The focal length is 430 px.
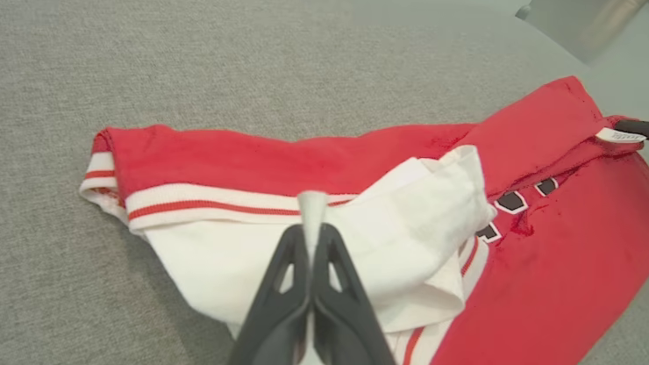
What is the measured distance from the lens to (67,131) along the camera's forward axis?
7.59 inches

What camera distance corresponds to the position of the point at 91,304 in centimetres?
14.7

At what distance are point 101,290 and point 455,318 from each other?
15.2 centimetres

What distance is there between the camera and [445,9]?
52.5 cm

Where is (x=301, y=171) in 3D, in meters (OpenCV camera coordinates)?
(-0.011, -0.005, 0.204)

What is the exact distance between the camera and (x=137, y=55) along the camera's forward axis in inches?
9.83

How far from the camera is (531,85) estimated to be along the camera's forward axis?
44.2 cm

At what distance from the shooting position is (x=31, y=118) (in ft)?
0.626

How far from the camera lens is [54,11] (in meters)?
0.257

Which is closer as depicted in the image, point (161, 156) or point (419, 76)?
point (161, 156)

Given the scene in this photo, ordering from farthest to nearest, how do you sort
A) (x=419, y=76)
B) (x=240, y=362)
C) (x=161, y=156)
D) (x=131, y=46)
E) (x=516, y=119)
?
(x=419, y=76) → (x=516, y=119) → (x=131, y=46) → (x=161, y=156) → (x=240, y=362)

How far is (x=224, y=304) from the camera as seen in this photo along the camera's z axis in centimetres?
13.9

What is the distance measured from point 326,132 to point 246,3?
16.3cm

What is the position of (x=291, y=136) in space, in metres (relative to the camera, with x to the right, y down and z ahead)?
(-0.019, -0.026, 0.247)

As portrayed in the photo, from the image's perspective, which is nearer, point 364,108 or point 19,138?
point 19,138

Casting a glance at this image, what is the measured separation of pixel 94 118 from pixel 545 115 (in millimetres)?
322
